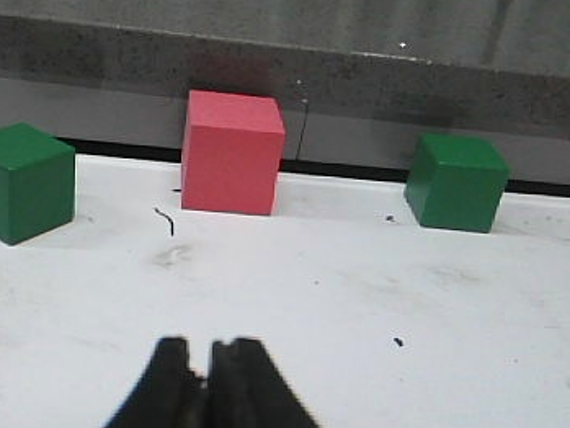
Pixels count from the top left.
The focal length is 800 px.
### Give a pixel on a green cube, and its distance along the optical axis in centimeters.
column 17, row 182, 43.0 centimeters

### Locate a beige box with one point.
This image doesn't seem to have a beige box in it.

